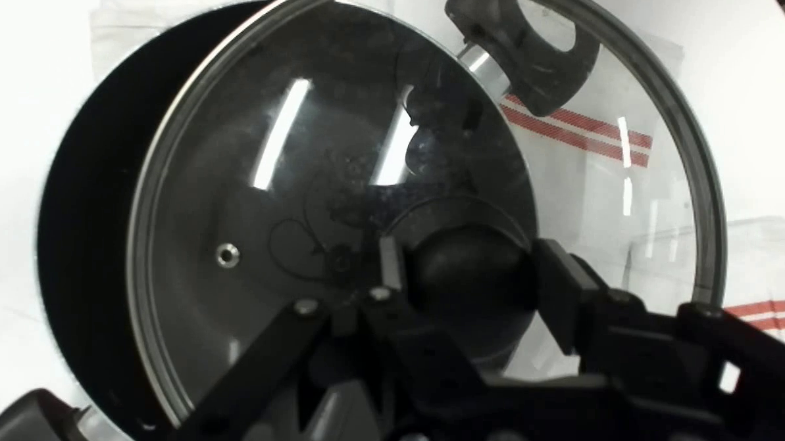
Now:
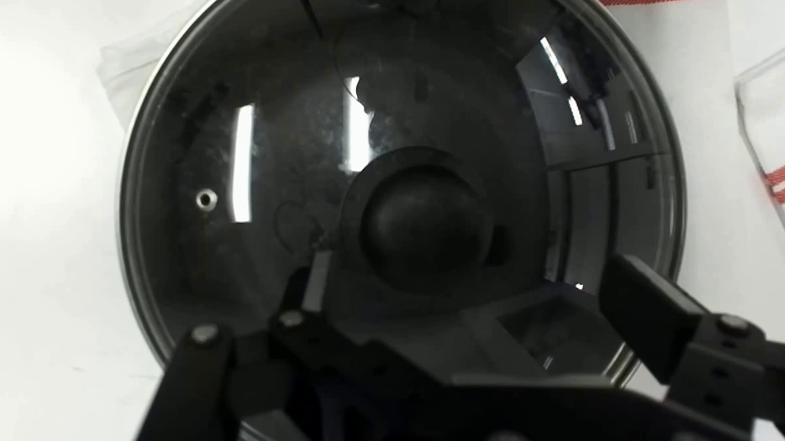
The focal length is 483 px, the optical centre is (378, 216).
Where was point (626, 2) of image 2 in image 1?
[567, 142]
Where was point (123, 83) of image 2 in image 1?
[110, 34]
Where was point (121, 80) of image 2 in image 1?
[109, 31]
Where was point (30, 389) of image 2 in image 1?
out of view
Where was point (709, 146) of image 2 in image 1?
hidden
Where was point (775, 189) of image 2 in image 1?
hidden
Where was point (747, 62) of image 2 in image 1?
[646, 228]
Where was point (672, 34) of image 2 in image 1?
[595, 182]
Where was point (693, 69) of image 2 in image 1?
[603, 217]
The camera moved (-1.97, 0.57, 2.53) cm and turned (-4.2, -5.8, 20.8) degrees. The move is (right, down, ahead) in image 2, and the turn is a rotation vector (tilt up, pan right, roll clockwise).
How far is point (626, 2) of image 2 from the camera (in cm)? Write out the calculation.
Same point in image 1: (567, 142)
Lens distortion: small
Without the rotation = (567, 142) rotated by (4.2, 5.8, -20.8) degrees = (581, 26)
Disparity in x = 581 - 626 = -45 px
Pixels from centre = 581 - 378 = 203 px
Depth = (focal length × move right - pixels from centre × move ahead) / disparity = (483 × (-1.97) - 203 × 2.53) / (-45) = (-951.51 - 513.59) / (-45) = -1465.1 / (-45) = 32.6 cm
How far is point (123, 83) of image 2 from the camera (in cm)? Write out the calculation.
Same point in image 1: (110, 34)
Lens distortion: small
Without the rotation = (110, 34) rotated by (4.2, 5.8, -20.8) degrees = (114, 101)
Disparity in y = 101 - 83 = 18 px
Pixels from centre = 101 - 216 = -115 px
Depth = (focal length × move down - pixels from centre × move ahead) / disparity = (483 × 0.57 - (-115) × 2.53) / 18 = (275.31 - (-290.95)) / 18 = 566.26 / 18 = 31.5 cm
